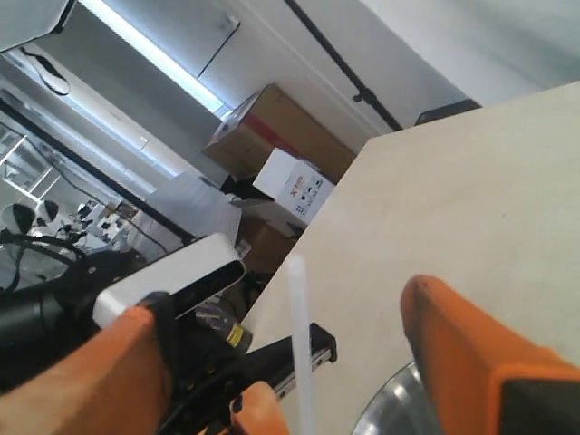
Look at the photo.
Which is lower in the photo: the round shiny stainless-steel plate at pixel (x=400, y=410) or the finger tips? The round shiny stainless-steel plate at pixel (x=400, y=410) is lower in the photo.
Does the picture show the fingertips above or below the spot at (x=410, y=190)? In the picture, the fingertips are below the spot at (x=410, y=190).
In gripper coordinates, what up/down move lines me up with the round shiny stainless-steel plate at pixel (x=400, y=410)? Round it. Move 0.28 metres down.
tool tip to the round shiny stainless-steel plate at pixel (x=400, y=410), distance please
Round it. My estimate: 0.39 metres.
